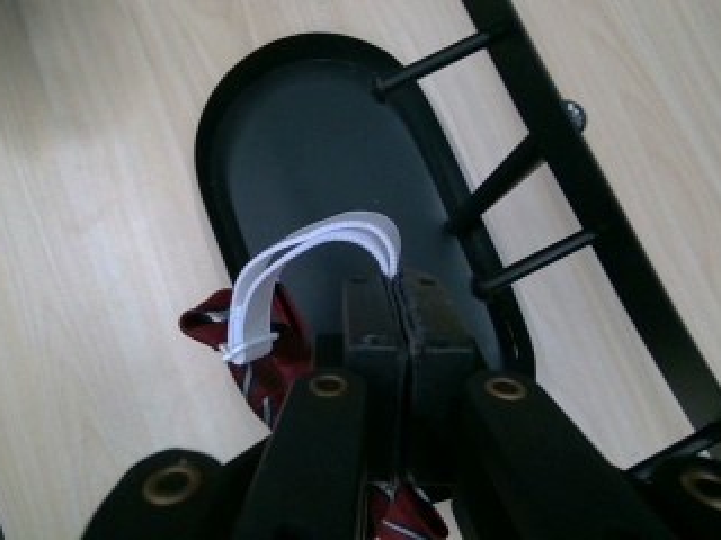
Does the tray located at [314, 145] lie beyond 20 centimeters of the camera? (yes/no)
=> Yes.
depth from camera for the spot at pixel [318, 205]
Measure in cm.
=> 32.5 centimeters.
Is the spot at pixel [699, 496] more distant from the camera than 11 centimeters? (yes/no)
=> No.
how far is it the spot at pixel [318, 205] to the tray located at [314, 145]
Measure in cm.
=> 4.2 centimeters.
